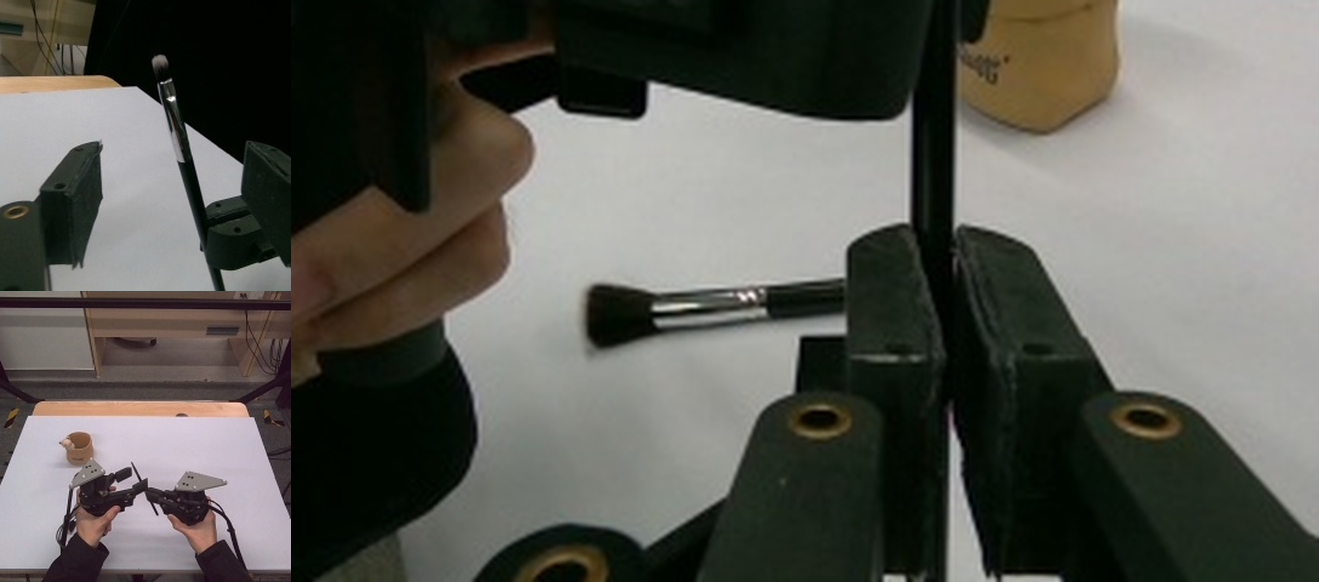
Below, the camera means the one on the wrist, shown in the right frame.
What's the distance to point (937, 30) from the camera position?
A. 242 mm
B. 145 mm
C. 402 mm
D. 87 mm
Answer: D
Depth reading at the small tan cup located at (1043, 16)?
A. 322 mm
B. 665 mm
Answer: A
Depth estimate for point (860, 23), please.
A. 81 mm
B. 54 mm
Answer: A
